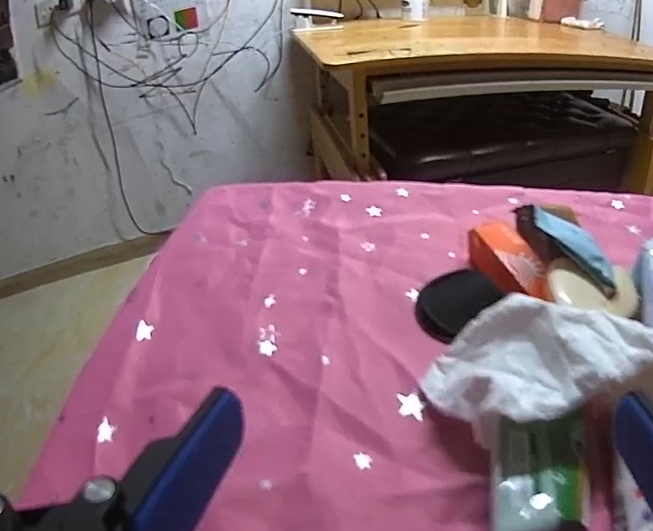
Operator: What's the distance to the crumpled tissue at [549, 361] from the camera position?
A: 3.6 cm
B: 7.5 cm
C: 15.7 cm
D: 1.7 cm
Robot: C: 15.7 cm
Operator: What's the distance to the spot at pixel [96, 291] from the camera position?
A: 96.4 cm
B: 35.2 cm
C: 58.3 cm
D: 159.6 cm
Robot: D: 159.6 cm
Operator: What's the distance to the green packet at [538, 482] from the camera position?
A: 19.4 cm
B: 27.2 cm
C: 13.9 cm
Robot: C: 13.9 cm
Operator: What's the distance to the spot at pixel [63, 99] from the camera position?
A: 227.0 cm
B: 131.1 cm
C: 680.9 cm
D: 393.2 cm
Robot: B: 131.1 cm
